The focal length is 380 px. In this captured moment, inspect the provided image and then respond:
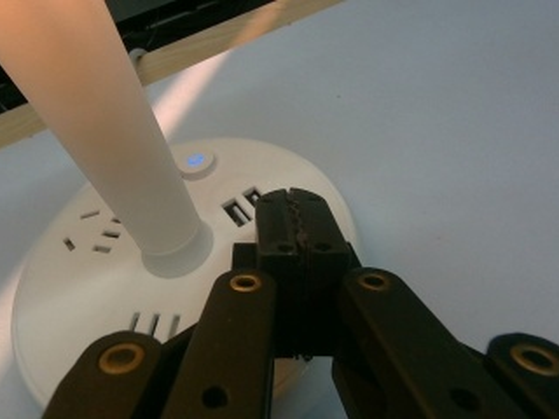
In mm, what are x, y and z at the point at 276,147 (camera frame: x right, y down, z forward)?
(-1, -25, 153)

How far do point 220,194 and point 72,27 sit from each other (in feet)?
0.265

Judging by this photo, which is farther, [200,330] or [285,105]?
[285,105]

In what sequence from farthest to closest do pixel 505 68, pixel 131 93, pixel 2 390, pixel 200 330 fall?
pixel 505 68
pixel 2 390
pixel 131 93
pixel 200 330

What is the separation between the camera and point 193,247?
0.116 m

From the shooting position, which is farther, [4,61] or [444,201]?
[444,201]

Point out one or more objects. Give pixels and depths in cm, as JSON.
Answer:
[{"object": "blue light", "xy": [198, 161], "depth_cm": 15.0}, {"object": "pale conical lamp stem", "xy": [109, 130], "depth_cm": 7.9}]

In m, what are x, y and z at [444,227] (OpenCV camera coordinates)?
(0.064, 0.007, 0.153)

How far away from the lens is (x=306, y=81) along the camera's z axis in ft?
0.770

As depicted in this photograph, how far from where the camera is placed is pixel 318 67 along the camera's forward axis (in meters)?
0.243

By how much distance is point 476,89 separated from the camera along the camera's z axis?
20.7 cm

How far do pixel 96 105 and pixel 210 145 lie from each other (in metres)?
0.085

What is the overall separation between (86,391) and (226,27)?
0.362 metres

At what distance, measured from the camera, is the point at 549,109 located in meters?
0.190

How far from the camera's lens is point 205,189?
5.57 inches

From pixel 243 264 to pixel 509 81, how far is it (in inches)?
7.57

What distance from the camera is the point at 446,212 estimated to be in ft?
0.519

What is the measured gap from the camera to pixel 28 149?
9.18 inches
